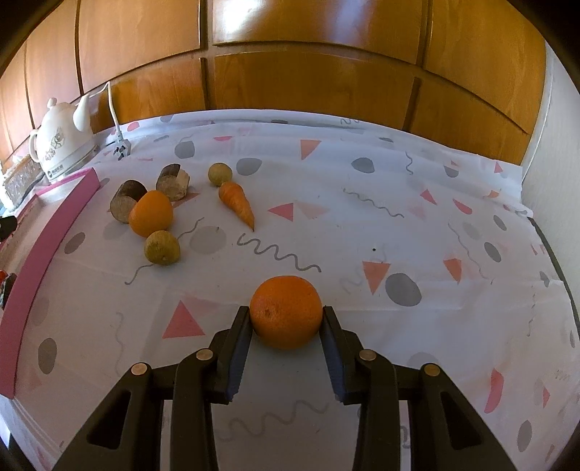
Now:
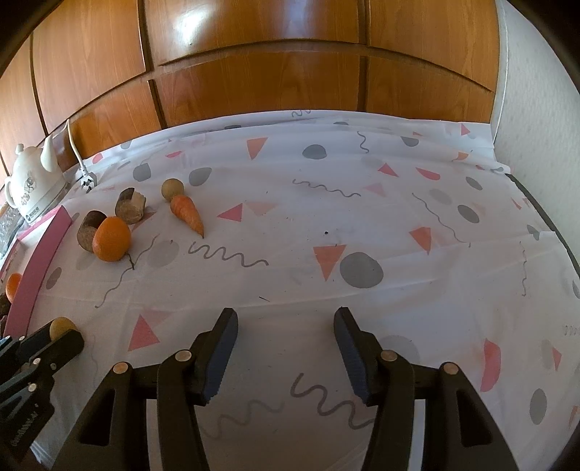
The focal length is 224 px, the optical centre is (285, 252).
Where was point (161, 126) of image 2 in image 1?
[206, 106]
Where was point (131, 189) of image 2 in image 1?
[177, 166]
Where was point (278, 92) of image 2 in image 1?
[330, 96]
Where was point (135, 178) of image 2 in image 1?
[177, 154]
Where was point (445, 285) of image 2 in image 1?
[468, 315]
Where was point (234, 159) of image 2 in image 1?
[285, 156]
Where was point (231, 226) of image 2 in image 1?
[283, 225]
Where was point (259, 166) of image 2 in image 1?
[309, 168]
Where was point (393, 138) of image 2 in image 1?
[436, 166]
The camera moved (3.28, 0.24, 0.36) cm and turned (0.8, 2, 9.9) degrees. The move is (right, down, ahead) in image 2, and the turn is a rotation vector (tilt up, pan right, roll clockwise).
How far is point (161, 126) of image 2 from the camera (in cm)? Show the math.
In image 1: (206, 106)
Lens distortion: too large to triangulate
Depth ≈ 34.1 cm
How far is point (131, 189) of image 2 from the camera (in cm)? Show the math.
In image 1: (177, 166)
Lens distortion: too large to triangulate
Depth ≈ 18.5 cm
